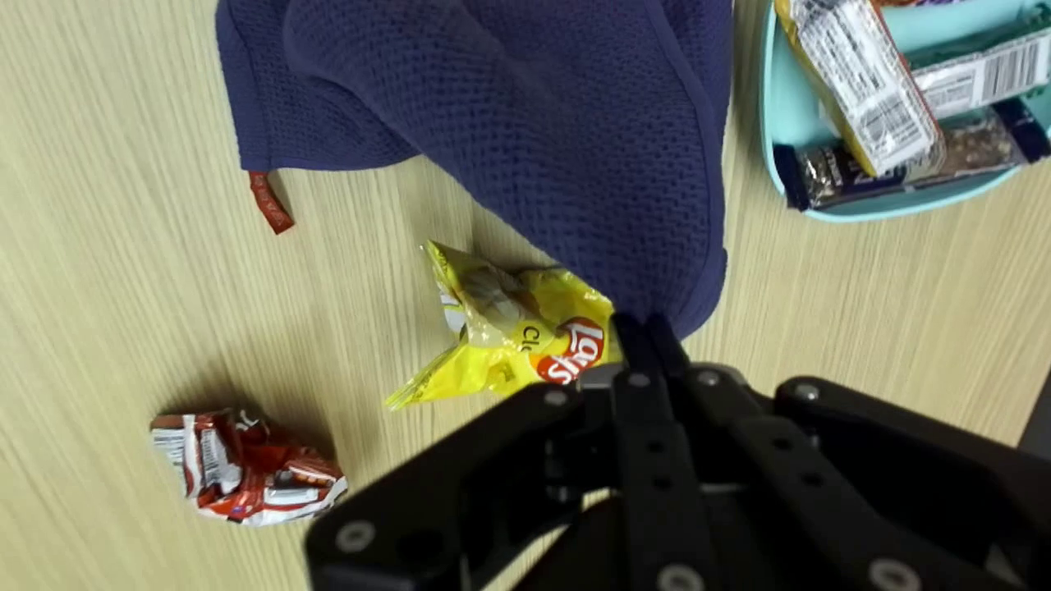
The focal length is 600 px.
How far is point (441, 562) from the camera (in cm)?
8.8
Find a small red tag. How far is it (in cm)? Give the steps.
Location: (272, 208)
Endpoints: (251, 171), (285, 230)
Size in the image = √((285 − 251)² + (230 − 171)²) = 68 px
Actual size ≈ 3.9 cm
Depth = focal length × actual size / size in the image = 600 × 3.9 / 68 = 34.4 cm
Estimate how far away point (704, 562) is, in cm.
7.2
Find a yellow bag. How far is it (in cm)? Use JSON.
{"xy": [527, 318], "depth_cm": 35.1}
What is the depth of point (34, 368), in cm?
42.2
